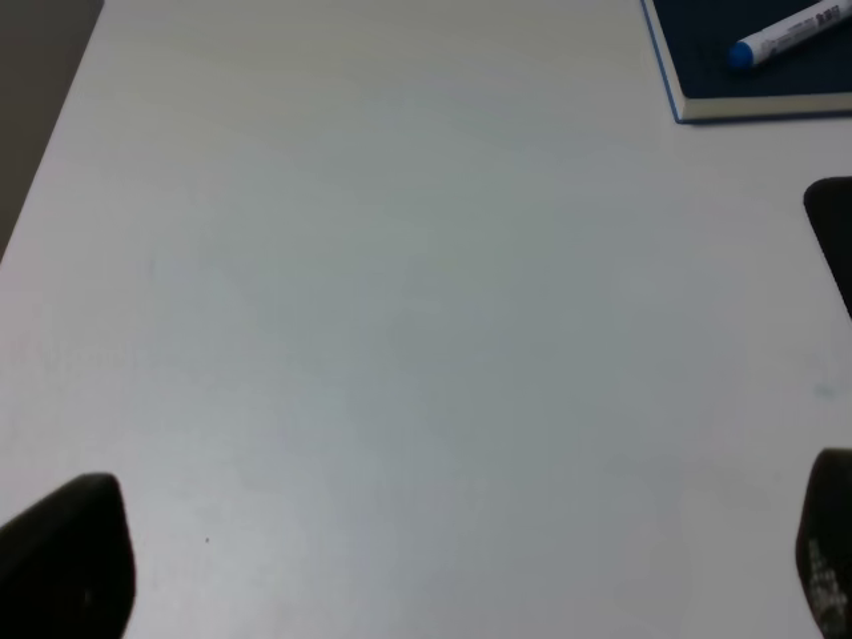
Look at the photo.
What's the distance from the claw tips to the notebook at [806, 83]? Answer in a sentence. The fingertips are 42.9 cm from the notebook at [806, 83].
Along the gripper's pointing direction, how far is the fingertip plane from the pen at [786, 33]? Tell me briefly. Roughly 38.6 cm ahead of the tips.
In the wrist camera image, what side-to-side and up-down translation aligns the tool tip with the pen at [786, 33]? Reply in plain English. Needs 19.8 cm to the right and 4.6 cm up to point at the pen at [786, 33].
